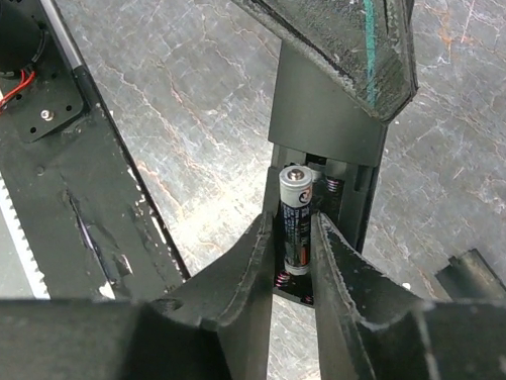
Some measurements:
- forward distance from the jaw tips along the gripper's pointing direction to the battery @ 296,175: 0.5 cm.
